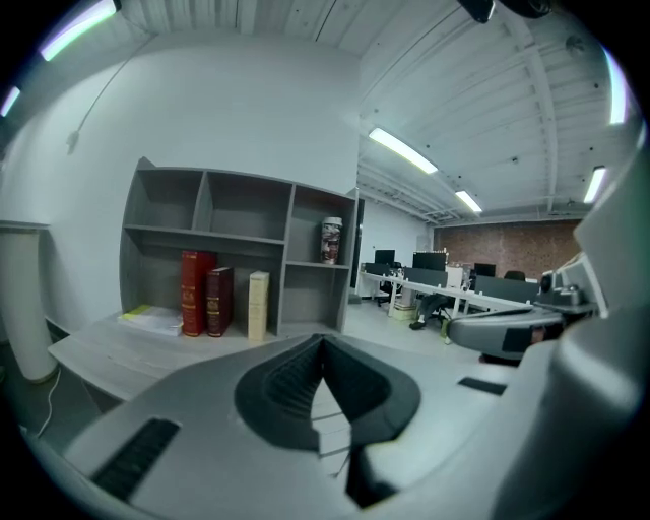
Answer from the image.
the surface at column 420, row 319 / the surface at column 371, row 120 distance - 3.15 m
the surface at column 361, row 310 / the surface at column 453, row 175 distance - 3.36 m
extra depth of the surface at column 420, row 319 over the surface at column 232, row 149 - 1.73 m
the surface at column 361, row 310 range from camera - 2.83 m
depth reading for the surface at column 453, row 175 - 2.34 m
